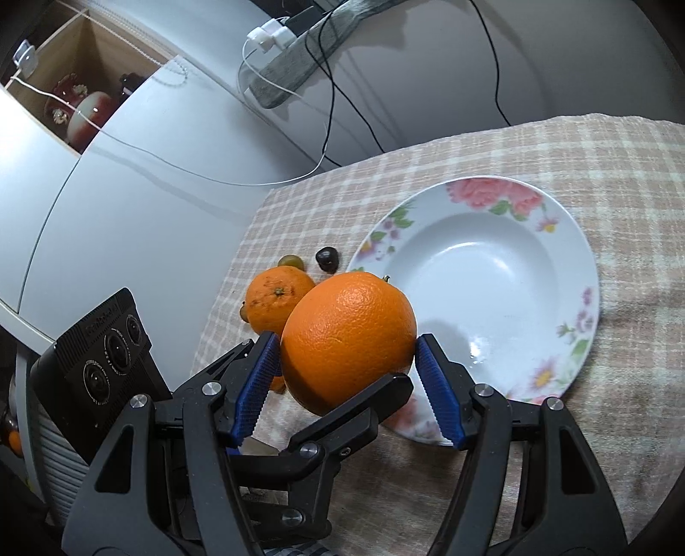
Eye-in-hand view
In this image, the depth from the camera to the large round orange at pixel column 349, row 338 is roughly 0.101 m.
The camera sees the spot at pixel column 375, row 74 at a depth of 0.347 m.
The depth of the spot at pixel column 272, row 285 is 0.228 m.
